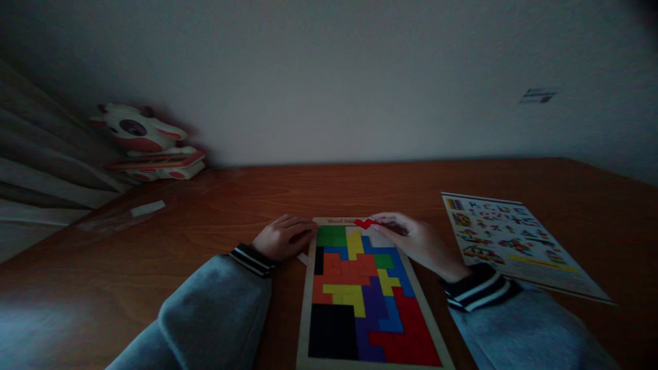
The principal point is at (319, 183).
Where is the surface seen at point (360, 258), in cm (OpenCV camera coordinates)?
(7.5, 18.1, 28.7)

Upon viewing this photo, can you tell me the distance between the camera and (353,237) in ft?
1.065

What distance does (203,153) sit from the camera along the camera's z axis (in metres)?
0.586

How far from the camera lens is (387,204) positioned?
0.400 metres

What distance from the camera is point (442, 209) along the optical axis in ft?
1.240

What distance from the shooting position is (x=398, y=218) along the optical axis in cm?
28.3

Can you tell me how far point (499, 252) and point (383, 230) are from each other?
0.215m

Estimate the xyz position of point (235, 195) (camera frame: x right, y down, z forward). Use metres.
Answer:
(-0.252, 0.052, 0.481)

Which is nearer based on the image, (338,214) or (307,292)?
(307,292)

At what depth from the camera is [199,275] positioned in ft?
0.766

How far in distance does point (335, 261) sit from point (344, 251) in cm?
2.9

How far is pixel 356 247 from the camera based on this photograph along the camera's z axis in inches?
11.98

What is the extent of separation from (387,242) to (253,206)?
13.46 inches

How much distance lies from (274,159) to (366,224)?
1.435ft

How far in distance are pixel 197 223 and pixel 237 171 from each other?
0.911 ft

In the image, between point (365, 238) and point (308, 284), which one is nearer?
point (308, 284)

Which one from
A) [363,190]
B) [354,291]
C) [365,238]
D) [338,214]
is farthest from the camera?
[363,190]

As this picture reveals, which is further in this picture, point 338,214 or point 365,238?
point 338,214

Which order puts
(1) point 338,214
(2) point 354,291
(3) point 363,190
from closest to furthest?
(2) point 354,291, (1) point 338,214, (3) point 363,190

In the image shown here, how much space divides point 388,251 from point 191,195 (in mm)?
586

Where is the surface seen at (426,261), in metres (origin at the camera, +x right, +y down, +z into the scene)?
(0.158, 0.152, 0.233)

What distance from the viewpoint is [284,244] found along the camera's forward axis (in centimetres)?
27.3

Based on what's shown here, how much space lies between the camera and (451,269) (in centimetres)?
21.4
